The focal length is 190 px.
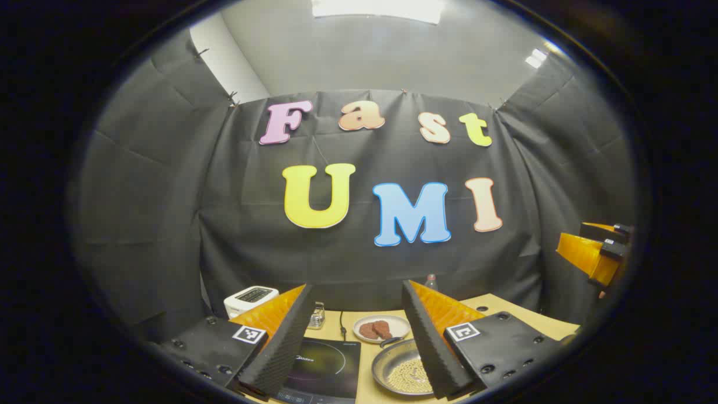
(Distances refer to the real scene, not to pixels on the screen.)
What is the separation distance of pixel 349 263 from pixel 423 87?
258.0 cm

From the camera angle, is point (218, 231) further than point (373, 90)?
No

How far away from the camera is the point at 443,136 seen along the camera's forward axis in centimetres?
94.7

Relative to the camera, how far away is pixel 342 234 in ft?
2.67

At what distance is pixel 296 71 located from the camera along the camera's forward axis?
1771 millimetres

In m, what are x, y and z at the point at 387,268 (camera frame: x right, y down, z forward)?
(0.129, 0.340, 0.784)

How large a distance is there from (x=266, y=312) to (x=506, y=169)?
1.30 m

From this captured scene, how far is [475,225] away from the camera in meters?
0.80

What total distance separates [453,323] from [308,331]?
72.0 cm

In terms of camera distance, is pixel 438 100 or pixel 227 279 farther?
pixel 438 100

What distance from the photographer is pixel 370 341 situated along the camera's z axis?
1.494ft

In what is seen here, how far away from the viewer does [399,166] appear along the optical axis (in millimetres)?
897

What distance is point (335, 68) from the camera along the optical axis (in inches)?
70.85

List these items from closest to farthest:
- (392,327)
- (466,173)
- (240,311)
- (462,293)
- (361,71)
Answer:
1. (240,311)
2. (392,327)
3. (462,293)
4. (466,173)
5. (361,71)

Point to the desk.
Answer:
[506, 308]

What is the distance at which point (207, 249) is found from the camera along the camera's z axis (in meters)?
0.75

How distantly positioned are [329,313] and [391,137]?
104.7 cm

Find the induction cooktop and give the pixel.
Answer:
(325, 365)

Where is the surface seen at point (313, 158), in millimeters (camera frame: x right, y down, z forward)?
(-232, -250, 904)
